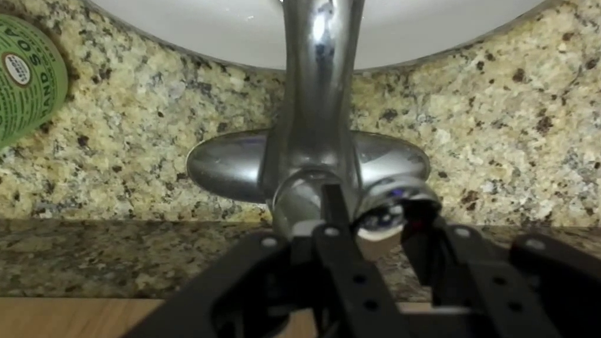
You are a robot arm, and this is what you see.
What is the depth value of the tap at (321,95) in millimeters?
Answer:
about 200 millimeters
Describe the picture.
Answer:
A black gripper reaches toward a metal faucet on a speckled stone counter, with part of a white sink at the top and a green container at the left.
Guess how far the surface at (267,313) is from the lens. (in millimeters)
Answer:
about 119 millimeters
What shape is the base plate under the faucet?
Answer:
It is elongated with rounded ends.
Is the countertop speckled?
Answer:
Yes, the countertop has a speckled pattern.
